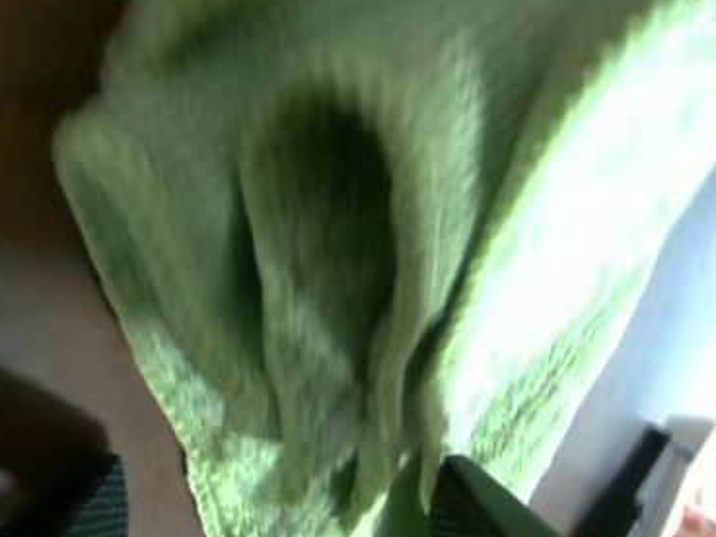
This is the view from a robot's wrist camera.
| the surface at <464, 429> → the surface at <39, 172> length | 3 inches. |
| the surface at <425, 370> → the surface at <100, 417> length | 2 inches. |
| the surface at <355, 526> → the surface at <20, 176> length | 3 inches. |
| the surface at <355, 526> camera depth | 4 inches. |
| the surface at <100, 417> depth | 3 inches. |
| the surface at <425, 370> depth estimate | 4 inches. |
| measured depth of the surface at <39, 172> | 3 inches. |
